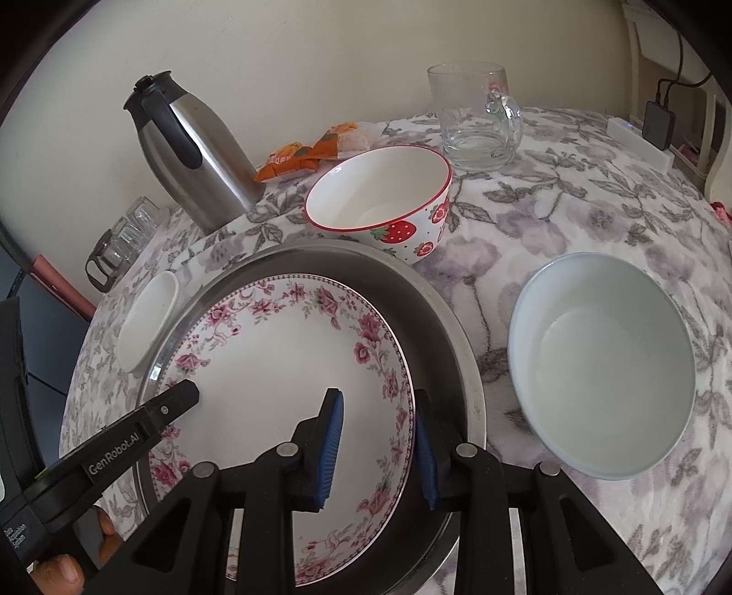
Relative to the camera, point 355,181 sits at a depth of 23 cm.
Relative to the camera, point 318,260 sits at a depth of 17 cm.
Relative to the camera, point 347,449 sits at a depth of 13 cm.
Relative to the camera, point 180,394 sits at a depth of 15 cm.
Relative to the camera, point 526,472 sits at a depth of 7 cm.
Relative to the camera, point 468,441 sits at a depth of 9 cm.
